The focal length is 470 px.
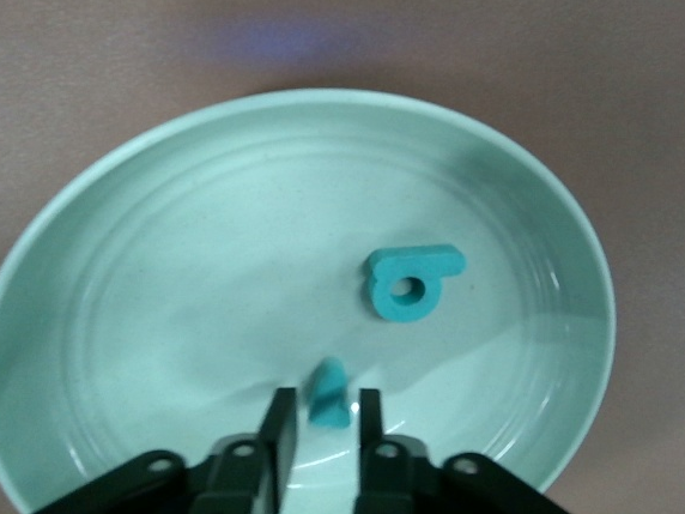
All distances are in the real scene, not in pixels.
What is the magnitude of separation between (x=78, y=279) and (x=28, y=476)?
0.066 m

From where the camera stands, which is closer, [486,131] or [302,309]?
[486,131]

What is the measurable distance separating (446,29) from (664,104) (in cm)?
8.1

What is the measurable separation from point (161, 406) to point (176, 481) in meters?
0.060

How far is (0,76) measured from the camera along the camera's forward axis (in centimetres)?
12.2

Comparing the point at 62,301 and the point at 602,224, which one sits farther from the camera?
the point at 602,224

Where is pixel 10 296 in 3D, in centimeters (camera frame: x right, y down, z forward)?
(-8.5, 1.0, 12.1)

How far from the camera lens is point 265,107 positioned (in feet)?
0.370

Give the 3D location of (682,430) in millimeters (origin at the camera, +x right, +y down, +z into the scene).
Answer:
(164, 84, 217)

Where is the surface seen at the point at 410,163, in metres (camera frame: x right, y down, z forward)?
(0.020, -0.028, 0.138)

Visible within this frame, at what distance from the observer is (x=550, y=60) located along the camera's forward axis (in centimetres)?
13.8

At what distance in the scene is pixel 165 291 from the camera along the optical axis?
0.147 meters

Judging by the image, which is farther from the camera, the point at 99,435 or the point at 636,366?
the point at 636,366

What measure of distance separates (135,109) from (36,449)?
0.361ft

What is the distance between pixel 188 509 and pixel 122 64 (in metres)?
0.113

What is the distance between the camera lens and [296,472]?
187mm

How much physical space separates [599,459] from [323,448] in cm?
13.6

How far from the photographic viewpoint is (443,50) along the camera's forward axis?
0.133 m

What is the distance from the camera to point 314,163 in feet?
0.446

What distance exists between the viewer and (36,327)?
13.5cm

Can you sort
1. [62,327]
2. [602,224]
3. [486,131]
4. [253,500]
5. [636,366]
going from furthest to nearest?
[636,366], [602,224], [62,327], [486,131], [253,500]

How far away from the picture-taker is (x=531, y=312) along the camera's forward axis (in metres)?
0.166

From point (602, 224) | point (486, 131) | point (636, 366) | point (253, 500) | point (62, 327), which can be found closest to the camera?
point (253, 500)
